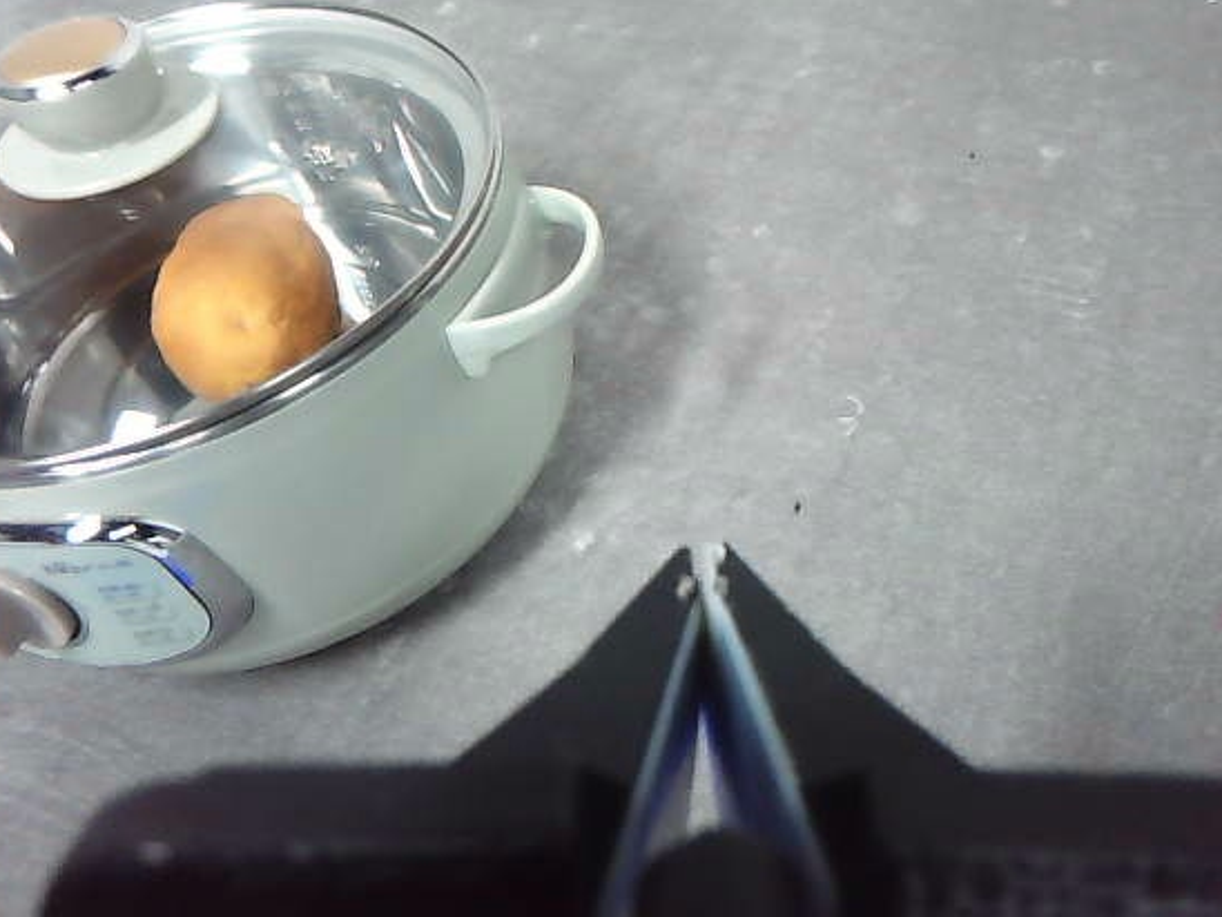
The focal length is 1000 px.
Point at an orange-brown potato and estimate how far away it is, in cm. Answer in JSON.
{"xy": [244, 293], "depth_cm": 35.9}
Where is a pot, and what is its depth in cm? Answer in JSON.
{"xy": [311, 451], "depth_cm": 29.6}
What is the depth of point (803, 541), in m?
0.390
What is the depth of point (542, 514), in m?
0.410
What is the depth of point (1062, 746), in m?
0.330
